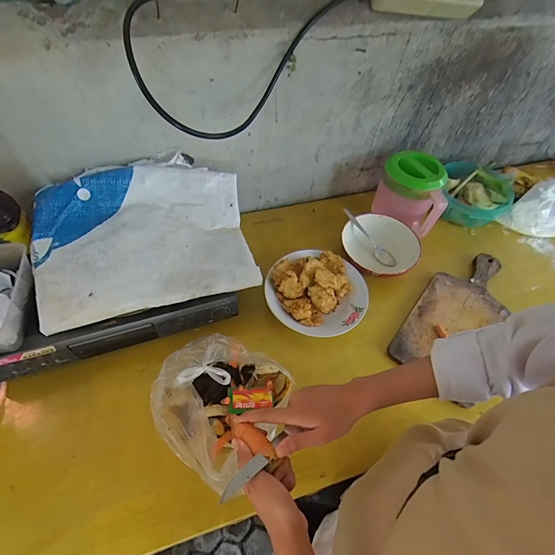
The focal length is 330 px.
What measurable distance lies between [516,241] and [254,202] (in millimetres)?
669

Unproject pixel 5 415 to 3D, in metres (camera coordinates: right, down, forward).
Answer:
(-0.447, 0.226, 0.538)

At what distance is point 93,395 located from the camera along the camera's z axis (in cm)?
55.7

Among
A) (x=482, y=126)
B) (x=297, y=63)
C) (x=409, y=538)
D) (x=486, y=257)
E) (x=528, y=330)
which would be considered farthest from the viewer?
(x=482, y=126)

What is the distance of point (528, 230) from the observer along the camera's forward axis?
81.9 cm

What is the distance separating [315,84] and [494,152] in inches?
25.47

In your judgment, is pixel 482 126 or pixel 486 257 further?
pixel 482 126

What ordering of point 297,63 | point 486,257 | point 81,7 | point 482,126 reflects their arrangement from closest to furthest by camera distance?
point 81,7
point 297,63
point 486,257
point 482,126

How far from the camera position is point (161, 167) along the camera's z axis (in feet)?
2.01

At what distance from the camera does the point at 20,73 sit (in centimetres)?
46.9

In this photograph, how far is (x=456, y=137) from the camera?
2.796 feet

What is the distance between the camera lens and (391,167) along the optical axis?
2.379ft

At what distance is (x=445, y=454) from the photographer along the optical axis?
0.37m

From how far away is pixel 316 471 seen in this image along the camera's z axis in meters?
0.51

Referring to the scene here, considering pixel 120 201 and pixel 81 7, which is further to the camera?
pixel 120 201

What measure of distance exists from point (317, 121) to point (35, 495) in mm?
800

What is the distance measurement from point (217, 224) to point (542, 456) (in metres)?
0.56

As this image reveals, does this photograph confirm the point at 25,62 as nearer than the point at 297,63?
Yes

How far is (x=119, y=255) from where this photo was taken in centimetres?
53.7

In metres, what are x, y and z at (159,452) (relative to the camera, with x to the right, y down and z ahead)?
(-0.185, 0.274, 0.513)

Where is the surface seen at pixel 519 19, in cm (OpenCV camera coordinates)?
(48.1, -51.3, 65.2)

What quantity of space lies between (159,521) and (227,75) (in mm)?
697

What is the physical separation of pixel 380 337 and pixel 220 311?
317 millimetres
